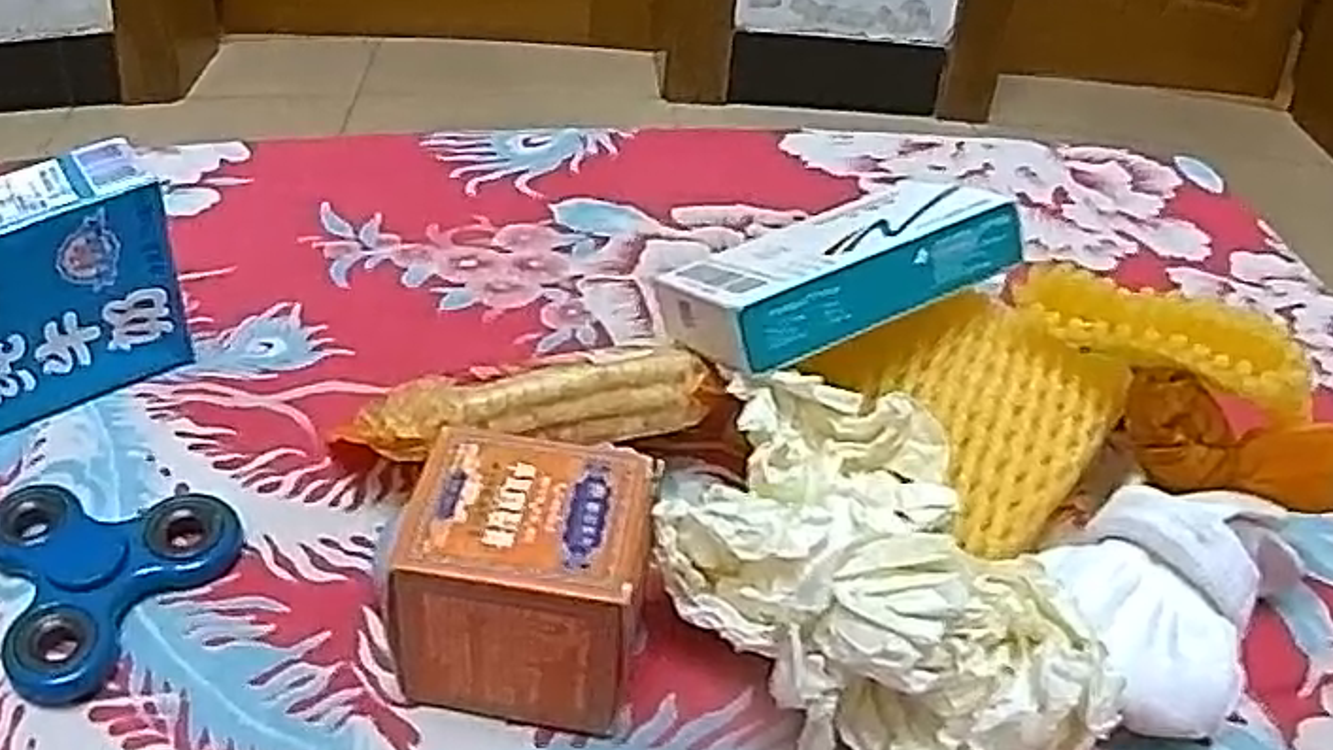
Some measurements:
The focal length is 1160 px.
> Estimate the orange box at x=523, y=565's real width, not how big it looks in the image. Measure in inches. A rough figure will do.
2 in.
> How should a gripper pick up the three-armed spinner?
Grip it across one of its arms or hold it by the outer edges, since it lies flat and its centre may turn.
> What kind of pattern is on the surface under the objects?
The surface has a pattern of flowers and feathers.
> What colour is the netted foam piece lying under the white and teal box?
The netted foam piece is yellow.
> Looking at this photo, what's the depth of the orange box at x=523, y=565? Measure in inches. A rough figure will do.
9 in.
